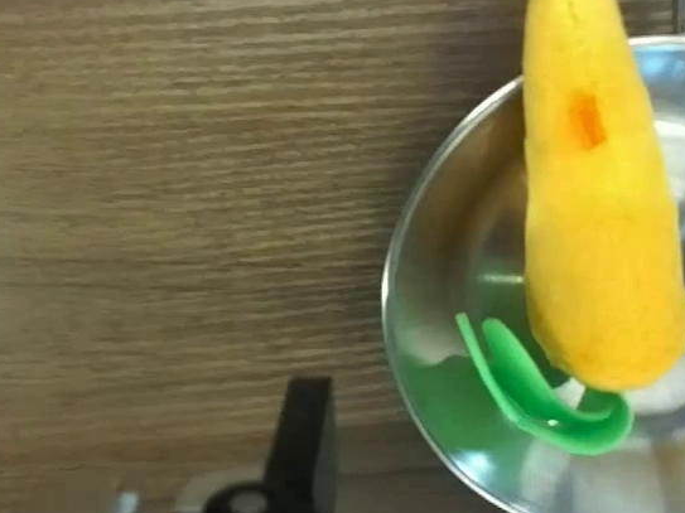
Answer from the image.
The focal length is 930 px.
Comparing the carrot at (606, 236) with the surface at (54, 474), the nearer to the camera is the carrot at (606, 236).
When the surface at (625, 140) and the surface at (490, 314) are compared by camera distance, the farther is the surface at (490, 314).
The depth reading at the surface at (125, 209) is 27.2 centimetres.
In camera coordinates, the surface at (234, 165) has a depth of 26.5 centimetres.
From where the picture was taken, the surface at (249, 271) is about 27.3 centimetres away.
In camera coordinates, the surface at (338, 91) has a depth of 25.6 centimetres.
